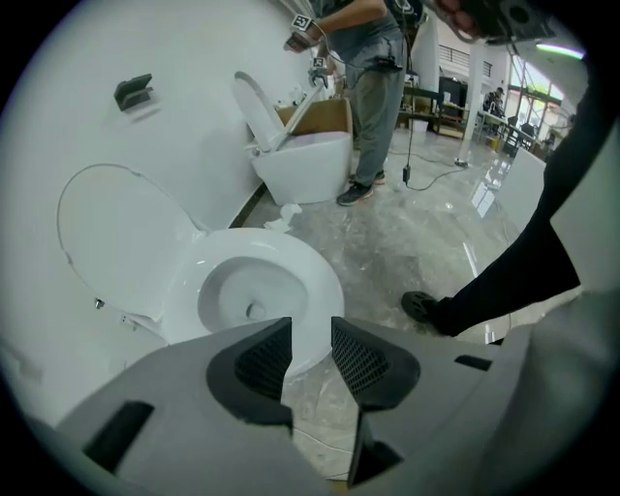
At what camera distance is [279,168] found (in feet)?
2.843

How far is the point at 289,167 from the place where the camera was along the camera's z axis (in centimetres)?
85.9

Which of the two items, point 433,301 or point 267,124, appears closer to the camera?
point 433,301

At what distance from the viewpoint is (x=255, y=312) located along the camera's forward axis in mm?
554

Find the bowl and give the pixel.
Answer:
[317,276]

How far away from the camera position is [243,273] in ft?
1.499

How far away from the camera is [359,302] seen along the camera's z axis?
2.030 feet

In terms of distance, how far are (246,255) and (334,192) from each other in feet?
2.821

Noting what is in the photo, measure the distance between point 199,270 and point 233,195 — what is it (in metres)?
0.829

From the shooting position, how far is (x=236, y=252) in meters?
0.371

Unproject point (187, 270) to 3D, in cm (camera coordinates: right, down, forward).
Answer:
(-35.5, 6.8, 34.6)

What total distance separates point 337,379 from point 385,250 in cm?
64.9

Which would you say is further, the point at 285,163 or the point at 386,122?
the point at 285,163

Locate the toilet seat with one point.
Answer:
[121, 243]

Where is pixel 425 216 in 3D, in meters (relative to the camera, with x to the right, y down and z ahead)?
(0.771, -0.207, 0.826)

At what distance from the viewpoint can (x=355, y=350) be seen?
0.075m

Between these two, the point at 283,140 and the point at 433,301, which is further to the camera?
the point at 283,140

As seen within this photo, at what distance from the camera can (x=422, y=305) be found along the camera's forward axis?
498mm

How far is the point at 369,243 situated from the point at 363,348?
787mm
